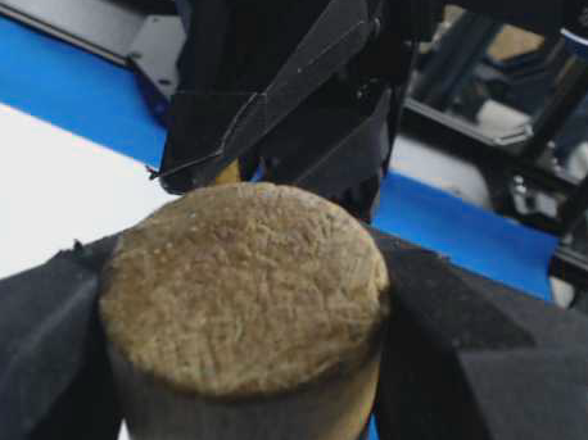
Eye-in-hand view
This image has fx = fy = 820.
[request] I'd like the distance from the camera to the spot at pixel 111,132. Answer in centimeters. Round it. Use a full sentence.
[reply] The camera is separated from the spot at pixel 111,132 by 59 cm.
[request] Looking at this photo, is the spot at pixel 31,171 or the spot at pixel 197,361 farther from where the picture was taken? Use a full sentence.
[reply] Of the spot at pixel 31,171 and the spot at pixel 197,361, the more remote from the camera is the spot at pixel 31,171.
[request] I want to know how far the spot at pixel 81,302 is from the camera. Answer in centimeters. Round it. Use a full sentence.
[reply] The spot at pixel 81,302 is at a depth of 11 cm.
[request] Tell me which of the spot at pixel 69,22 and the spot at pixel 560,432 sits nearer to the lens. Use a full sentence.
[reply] Measured from the camera, the closer of the spot at pixel 69,22 and the spot at pixel 560,432 is the spot at pixel 560,432.
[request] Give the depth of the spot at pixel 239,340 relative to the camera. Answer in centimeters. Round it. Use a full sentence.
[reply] Seen from the camera, the spot at pixel 239,340 lies at a depth of 11 cm.
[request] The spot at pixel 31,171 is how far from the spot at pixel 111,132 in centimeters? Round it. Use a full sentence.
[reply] Measured point to point, the spot at pixel 111,132 and the spot at pixel 31,171 are 8 cm apart.
